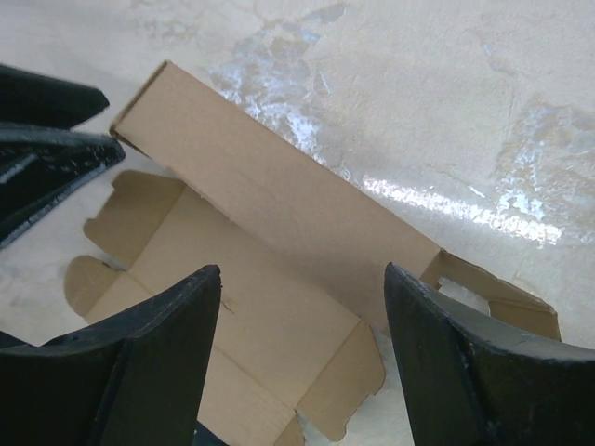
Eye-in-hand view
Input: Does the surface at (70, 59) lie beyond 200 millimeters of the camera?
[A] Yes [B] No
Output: A
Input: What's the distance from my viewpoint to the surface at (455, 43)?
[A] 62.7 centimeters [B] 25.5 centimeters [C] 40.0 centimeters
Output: B
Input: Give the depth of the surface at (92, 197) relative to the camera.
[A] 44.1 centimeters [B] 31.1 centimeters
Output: B
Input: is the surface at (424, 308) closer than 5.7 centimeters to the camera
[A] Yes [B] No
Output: B
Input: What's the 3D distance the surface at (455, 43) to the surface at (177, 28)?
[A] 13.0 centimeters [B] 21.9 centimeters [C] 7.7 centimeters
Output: B
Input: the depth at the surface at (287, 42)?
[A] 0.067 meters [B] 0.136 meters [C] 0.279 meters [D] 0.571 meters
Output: C
